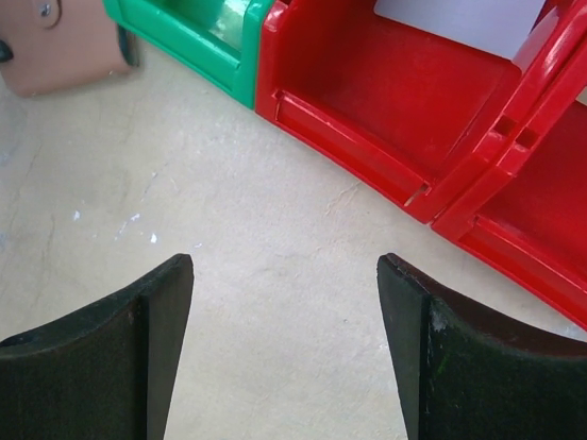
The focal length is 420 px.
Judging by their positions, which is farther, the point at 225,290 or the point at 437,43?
the point at 225,290

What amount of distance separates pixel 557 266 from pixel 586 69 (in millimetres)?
94

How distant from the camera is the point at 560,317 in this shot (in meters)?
0.247

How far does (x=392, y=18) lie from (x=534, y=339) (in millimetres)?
220

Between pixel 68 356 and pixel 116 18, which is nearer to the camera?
pixel 68 356

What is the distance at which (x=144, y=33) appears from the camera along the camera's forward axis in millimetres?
258

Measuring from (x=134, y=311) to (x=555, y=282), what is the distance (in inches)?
7.94

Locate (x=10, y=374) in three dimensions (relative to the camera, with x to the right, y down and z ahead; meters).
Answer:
(-0.036, 0.020, 0.052)

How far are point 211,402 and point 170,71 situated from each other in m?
0.245

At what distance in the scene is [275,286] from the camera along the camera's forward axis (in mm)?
291

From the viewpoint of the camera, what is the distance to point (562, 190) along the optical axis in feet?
0.776

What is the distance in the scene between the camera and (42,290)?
0.344 metres

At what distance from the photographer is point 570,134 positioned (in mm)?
232

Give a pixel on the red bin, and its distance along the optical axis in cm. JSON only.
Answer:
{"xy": [387, 96], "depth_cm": 25.6}

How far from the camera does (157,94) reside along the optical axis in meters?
0.298

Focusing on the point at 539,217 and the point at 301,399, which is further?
the point at 301,399

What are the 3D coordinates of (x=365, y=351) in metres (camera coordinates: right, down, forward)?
(0.048, 0.088, 0.280)

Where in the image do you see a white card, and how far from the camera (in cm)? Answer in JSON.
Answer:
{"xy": [456, 6], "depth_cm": 23.4}

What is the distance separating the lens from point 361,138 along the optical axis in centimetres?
22.1
